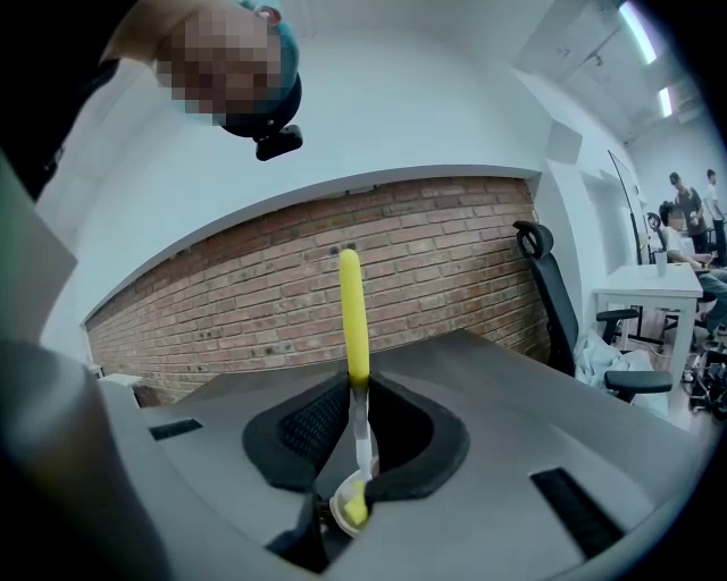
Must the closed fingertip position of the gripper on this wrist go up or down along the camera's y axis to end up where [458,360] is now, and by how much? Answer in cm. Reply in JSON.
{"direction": "down", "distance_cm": 16.9}

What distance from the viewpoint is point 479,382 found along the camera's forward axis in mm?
329

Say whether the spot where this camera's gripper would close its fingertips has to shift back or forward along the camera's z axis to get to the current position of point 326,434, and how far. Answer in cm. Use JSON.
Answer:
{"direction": "back", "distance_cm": 3.2}

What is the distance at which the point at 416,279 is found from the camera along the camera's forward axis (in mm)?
685

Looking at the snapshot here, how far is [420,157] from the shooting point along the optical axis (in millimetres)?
538

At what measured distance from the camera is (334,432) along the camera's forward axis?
0.263 feet

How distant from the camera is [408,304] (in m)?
0.685

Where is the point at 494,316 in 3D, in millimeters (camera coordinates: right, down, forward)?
(624, 135, 685)

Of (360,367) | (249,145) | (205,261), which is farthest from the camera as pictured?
(205,261)

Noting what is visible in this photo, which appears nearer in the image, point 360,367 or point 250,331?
point 360,367

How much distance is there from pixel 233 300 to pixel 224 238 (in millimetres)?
300

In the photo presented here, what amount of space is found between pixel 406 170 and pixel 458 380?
2.328 ft

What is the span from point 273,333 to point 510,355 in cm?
86.4

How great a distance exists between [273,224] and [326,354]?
61.1cm

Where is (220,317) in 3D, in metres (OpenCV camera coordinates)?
(-0.681, 0.144, 0.682)

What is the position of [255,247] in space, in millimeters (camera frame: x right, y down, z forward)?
(-477, -176, 679)

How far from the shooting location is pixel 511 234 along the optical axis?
0.683 m

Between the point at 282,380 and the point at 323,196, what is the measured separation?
0.760 meters

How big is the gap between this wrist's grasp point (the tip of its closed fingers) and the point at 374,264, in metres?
0.598

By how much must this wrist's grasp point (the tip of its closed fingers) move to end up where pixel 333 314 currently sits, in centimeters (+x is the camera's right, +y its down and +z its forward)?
(-11.1, 5.9, 57.8)

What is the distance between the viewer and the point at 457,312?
0.685m

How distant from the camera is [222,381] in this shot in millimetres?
585

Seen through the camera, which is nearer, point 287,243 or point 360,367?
point 360,367

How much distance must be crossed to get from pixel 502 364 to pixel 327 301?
0.626 meters

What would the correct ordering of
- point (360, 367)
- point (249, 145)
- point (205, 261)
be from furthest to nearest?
1. point (205, 261)
2. point (249, 145)
3. point (360, 367)

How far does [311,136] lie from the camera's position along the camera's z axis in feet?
1.747

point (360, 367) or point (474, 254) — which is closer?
point (360, 367)
